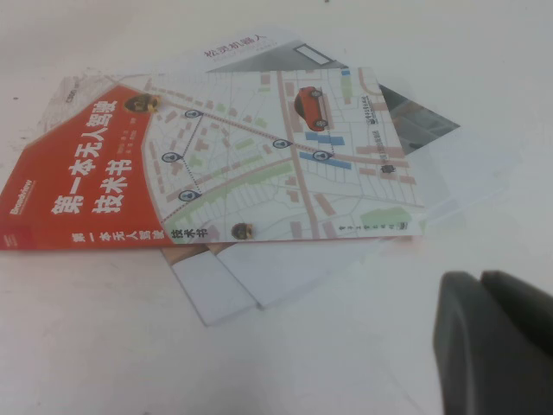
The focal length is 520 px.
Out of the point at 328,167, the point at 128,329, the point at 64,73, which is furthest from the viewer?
the point at 64,73

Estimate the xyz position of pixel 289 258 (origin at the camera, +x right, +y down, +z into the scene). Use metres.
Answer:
(0.011, 0.026, 0.300)

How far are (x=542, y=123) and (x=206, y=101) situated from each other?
25.6cm

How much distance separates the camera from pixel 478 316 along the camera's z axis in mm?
92

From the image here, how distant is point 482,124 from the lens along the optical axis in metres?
0.40

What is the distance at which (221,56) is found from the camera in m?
0.50

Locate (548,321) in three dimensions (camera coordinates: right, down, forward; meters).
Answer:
(0.048, 0.019, 0.090)

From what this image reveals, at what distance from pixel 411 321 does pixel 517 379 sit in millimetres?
201

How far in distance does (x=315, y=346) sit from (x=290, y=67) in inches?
11.80

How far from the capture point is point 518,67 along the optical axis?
470mm

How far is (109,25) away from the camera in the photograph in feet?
1.85

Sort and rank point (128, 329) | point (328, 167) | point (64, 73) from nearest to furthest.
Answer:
point (128, 329) < point (328, 167) < point (64, 73)

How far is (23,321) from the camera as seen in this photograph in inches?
10.76

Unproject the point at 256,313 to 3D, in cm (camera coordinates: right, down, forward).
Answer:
(-0.7, 5.2, 27.2)

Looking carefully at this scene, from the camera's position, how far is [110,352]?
0.26 metres

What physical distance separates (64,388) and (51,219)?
100mm

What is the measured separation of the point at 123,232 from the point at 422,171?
0.20 metres

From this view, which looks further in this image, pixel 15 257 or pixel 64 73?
pixel 64 73

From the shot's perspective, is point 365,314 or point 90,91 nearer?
point 365,314

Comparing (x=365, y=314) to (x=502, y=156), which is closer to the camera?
(x=365, y=314)

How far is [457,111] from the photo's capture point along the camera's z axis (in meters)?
0.42

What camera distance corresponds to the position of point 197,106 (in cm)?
38.9

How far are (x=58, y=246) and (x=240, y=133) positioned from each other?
0.458 ft
